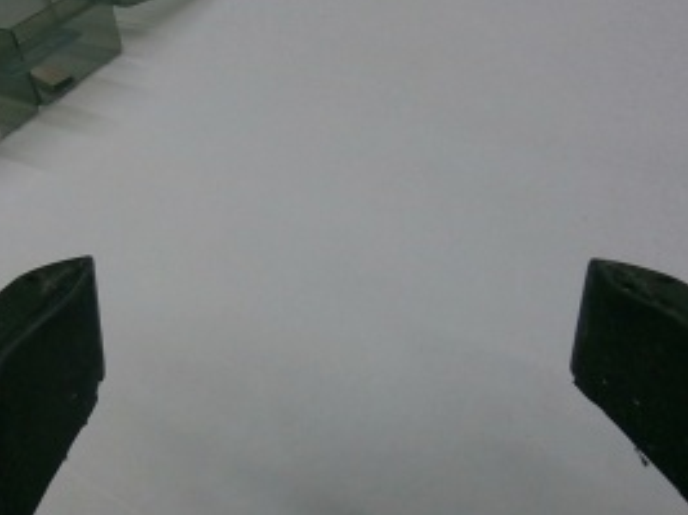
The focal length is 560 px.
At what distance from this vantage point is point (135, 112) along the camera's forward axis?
0.252 m

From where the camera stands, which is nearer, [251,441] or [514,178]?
[251,441]

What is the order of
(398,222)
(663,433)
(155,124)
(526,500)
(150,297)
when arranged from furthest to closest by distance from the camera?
(155,124), (398,222), (150,297), (526,500), (663,433)

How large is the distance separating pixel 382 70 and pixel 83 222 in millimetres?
157

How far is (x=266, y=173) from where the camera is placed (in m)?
0.222

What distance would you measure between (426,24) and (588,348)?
0.840 ft

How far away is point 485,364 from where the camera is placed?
165mm

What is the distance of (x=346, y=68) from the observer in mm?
277

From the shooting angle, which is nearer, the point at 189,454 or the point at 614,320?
the point at 614,320

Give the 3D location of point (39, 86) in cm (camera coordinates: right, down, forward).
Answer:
(-14.2, -8.0, 24.7)

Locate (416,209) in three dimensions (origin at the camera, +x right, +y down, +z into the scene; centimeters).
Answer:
(2.6, -1.7, 20.8)

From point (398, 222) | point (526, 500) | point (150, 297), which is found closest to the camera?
point (526, 500)

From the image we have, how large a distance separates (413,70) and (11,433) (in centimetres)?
25.0

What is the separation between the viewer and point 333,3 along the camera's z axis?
32.7cm

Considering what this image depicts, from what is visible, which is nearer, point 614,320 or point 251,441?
point 614,320

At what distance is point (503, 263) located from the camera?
0.626ft

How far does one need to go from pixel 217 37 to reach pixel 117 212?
14.3 cm

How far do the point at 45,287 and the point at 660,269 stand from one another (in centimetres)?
18.3

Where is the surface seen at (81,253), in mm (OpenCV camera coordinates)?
(-94, -1, 192)

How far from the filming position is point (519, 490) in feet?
0.463

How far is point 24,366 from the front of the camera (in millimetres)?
64

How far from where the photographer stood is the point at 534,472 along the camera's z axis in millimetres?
145

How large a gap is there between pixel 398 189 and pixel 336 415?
0.096 m
